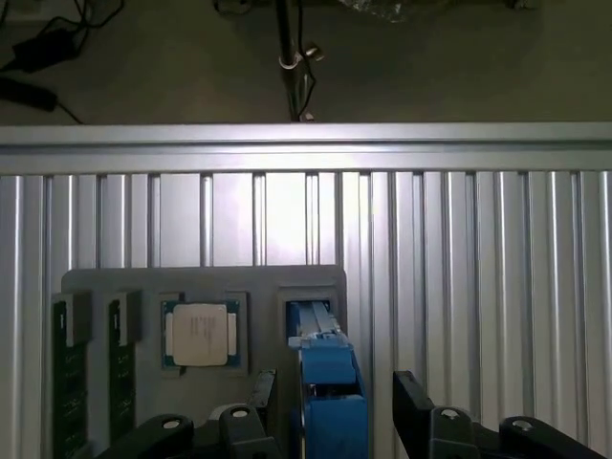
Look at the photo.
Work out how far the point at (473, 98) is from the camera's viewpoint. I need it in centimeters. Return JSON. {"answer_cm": 111.9}
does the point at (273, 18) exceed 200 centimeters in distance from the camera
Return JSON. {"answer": false}
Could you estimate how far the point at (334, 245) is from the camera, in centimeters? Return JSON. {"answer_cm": 28.0}
